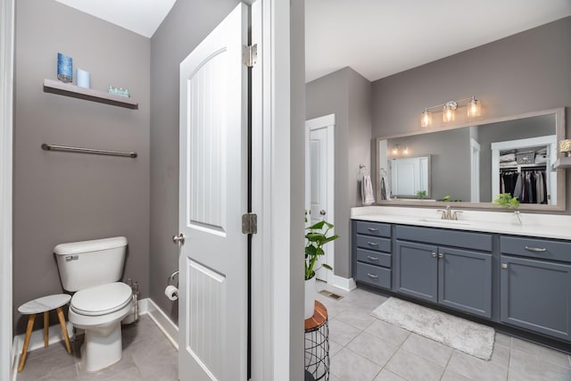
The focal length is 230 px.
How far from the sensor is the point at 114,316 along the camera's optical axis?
1480 mm

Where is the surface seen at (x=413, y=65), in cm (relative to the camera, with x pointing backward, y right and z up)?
(-286, 156, 152)

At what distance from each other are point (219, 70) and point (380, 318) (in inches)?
94.8

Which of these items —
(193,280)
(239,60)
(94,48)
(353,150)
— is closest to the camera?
(239,60)

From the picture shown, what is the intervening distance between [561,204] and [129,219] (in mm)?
3845

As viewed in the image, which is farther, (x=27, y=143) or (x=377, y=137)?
(x=377, y=137)

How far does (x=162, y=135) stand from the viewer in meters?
2.00

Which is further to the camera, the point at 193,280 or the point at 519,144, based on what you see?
the point at 519,144

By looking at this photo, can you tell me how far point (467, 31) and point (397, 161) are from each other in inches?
56.5

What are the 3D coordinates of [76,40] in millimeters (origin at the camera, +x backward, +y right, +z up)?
(-1929, -1720, 1232)

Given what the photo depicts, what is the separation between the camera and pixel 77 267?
174cm

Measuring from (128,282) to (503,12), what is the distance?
4.01 m

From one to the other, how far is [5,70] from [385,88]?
3.47 metres

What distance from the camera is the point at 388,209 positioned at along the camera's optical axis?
3.15 metres

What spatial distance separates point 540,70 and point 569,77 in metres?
0.21

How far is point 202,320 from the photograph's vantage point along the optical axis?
1.26 metres

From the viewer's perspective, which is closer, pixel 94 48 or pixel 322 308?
pixel 322 308

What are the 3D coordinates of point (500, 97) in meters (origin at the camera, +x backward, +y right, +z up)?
(-2.37, 2.16, 0.94)

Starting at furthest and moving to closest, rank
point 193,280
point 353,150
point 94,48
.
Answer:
point 353,150 > point 94,48 > point 193,280

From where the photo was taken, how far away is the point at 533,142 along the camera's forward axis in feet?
7.22

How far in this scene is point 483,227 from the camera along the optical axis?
6.80 feet

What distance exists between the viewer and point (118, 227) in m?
2.10

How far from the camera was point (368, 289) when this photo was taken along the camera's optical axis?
2848 mm
